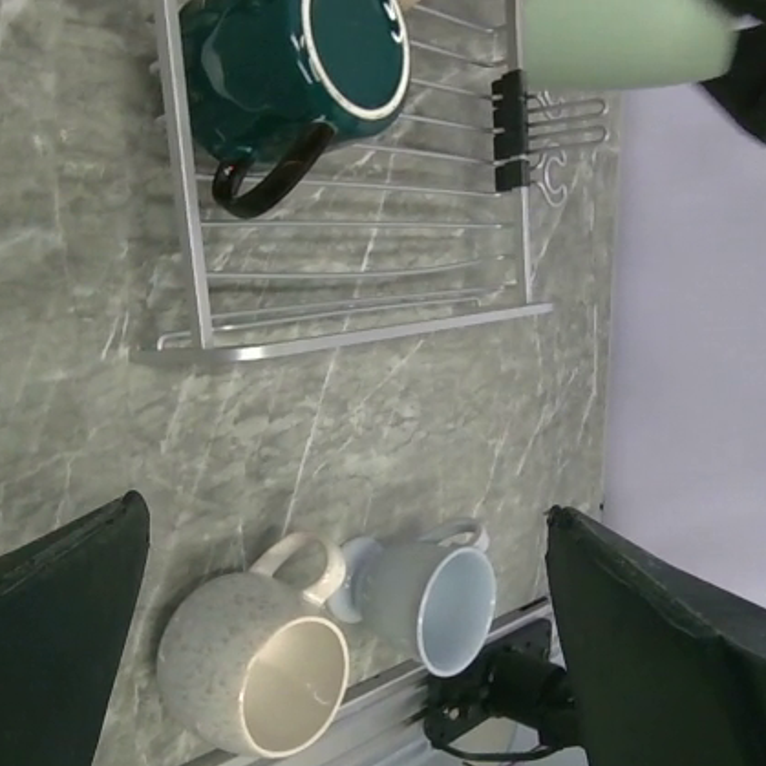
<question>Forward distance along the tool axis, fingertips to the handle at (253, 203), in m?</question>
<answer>about 0.209 m</answer>
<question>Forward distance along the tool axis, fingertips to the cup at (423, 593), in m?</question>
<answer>about 0.125 m</answer>
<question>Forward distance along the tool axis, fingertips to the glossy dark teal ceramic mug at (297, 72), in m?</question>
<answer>about 0.225 m</answer>
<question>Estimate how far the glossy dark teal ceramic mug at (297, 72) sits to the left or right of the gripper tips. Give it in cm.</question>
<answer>2.9 cm left</answer>
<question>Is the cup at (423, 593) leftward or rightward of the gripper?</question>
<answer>right</answer>
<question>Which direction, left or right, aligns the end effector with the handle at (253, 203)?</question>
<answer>left</answer>
